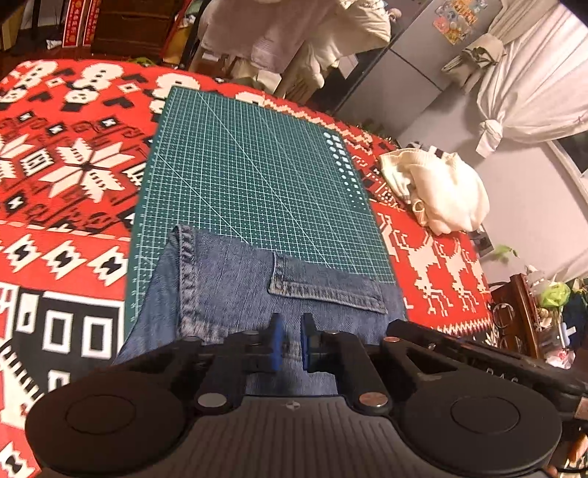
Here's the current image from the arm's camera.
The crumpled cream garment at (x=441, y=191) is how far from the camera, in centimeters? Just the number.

40.4

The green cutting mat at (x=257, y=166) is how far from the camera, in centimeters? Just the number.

31.4

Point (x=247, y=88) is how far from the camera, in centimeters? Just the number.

40.3

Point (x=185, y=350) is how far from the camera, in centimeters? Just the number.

8.4

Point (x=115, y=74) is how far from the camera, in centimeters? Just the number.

27.5

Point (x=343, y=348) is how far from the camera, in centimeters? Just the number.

9.2

